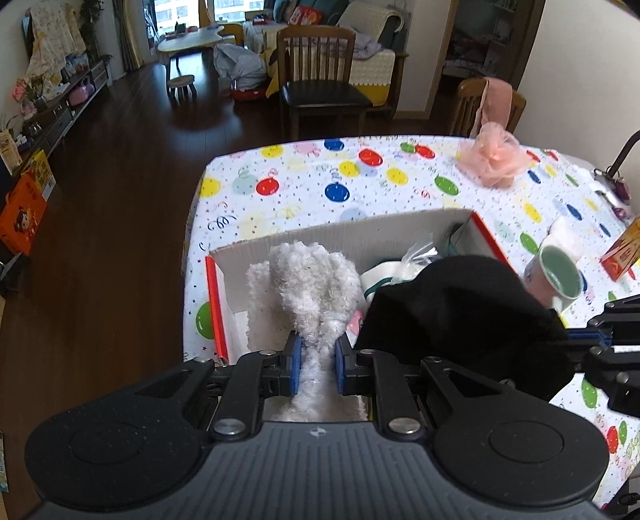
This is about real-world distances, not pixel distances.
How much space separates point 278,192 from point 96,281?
1.234 metres

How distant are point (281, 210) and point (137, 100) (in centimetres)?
308.3

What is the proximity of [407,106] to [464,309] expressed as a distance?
2.357m

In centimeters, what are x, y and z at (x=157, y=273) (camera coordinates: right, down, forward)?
(-70.9, 2.7, 120.8)

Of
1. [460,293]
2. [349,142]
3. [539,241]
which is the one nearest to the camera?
[460,293]

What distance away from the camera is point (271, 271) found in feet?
0.518

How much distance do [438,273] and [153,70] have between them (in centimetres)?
439.3

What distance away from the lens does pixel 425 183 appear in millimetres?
482

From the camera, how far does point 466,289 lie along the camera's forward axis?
0.139 meters

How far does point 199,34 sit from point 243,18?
128.4 centimetres

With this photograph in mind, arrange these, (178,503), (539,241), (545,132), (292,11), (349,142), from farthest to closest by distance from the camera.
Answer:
(292,11)
(545,132)
(349,142)
(539,241)
(178,503)

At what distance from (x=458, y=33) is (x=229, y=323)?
13.659 feet

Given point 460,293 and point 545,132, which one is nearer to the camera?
point 460,293

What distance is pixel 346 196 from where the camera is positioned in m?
0.448

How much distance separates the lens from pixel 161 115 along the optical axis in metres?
2.089

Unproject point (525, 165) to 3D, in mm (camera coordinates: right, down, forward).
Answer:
(398, -195, 449)

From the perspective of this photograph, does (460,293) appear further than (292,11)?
No

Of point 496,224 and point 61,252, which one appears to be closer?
point 496,224

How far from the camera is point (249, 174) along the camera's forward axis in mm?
469

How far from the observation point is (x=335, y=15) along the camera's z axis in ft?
6.370

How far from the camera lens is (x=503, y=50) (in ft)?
6.546

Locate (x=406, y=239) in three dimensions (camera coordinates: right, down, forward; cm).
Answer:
(9.4, -3.0, 30.7)

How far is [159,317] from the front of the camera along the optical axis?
1090mm
